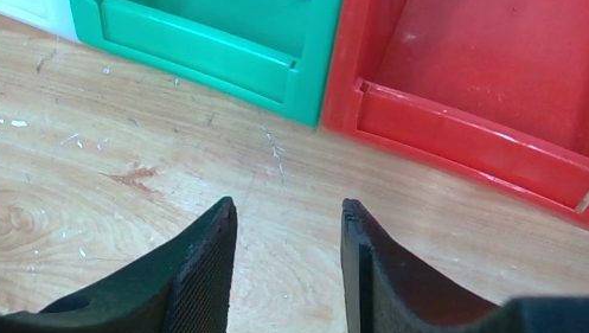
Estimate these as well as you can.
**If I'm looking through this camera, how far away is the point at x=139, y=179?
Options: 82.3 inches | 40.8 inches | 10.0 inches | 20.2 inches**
10.0 inches

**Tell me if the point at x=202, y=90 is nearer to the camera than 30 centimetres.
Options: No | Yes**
Yes

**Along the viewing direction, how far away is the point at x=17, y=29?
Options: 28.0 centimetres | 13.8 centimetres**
28.0 centimetres

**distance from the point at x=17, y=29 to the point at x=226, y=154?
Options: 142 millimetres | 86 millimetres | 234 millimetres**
142 millimetres

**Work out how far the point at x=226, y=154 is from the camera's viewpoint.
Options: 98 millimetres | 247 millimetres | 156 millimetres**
247 millimetres

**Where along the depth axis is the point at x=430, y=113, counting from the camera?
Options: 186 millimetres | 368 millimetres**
186 millimetres

